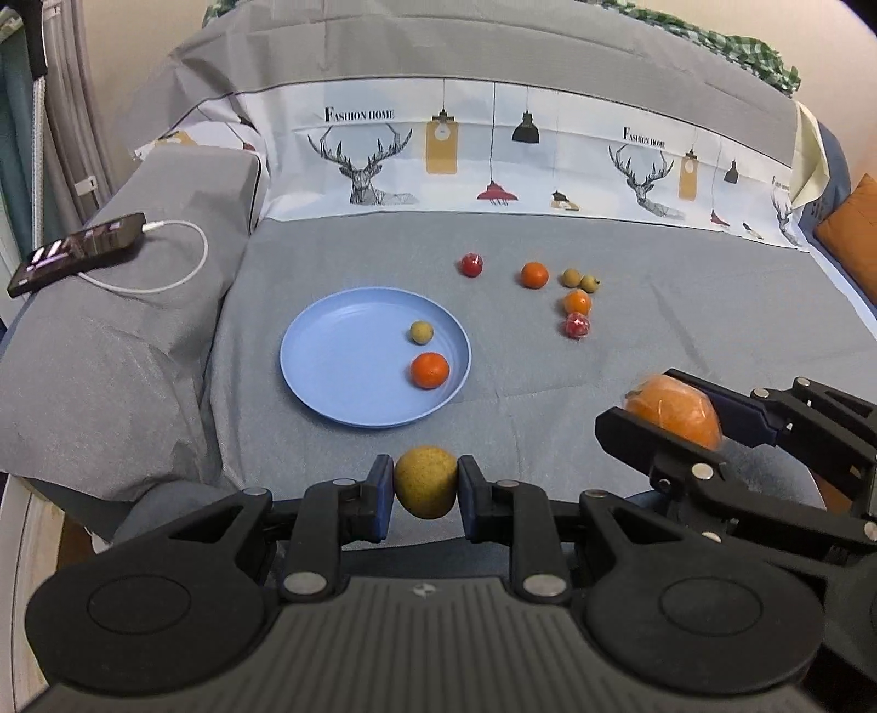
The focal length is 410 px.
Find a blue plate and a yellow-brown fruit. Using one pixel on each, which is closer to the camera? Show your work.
Blue plate: pixel (329, 395), depth ≈ 39.7 cm
Yellow-brown fruit: pixel (425, 482), depth ≈ 12.8 cm
Compare the depths: 12.8 < 39.7
Closer: yellow-brown fruit
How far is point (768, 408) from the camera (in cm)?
11.6
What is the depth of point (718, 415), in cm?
13.6
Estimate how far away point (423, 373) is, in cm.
40.6
